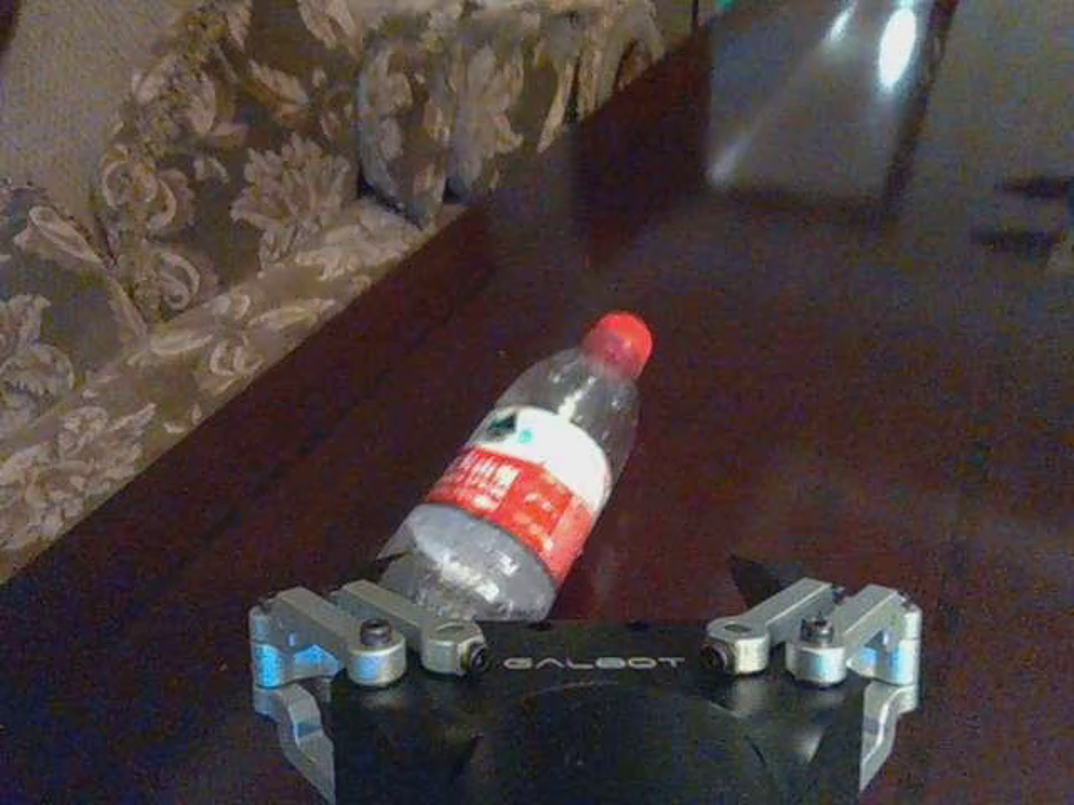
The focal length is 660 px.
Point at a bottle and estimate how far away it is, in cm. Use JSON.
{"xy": [490, 545], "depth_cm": 23.5}
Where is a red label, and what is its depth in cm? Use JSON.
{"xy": [505, 490], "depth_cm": 24.4}
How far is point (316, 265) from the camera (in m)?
1.275
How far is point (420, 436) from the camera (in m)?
0.357
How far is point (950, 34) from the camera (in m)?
0.710
